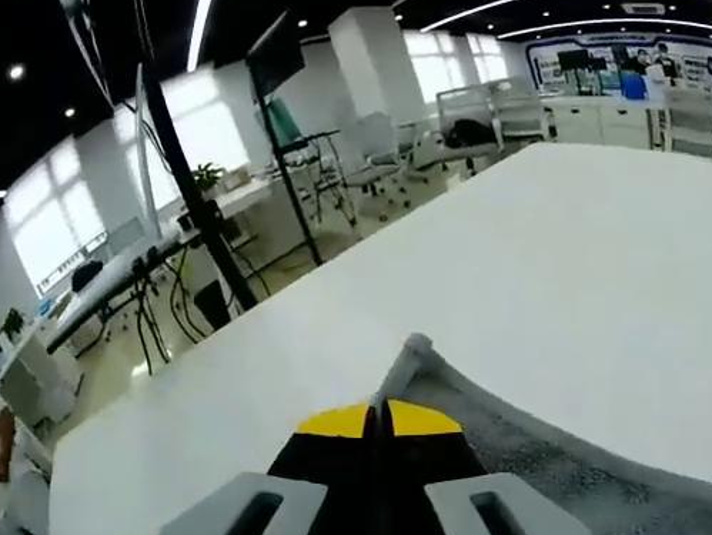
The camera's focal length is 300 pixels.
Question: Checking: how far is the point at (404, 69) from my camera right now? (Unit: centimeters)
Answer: Roughly 364.0 cm.

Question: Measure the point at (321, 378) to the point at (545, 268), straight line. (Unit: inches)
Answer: Close to 8.8 in.

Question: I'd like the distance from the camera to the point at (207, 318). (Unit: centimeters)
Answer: 190.4 cm, roughly.

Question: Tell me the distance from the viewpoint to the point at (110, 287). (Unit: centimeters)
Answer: Approximately 30.3 cm.

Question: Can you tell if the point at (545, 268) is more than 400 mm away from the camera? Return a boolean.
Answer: false

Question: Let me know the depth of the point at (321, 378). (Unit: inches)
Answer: Close to 8.9 in.

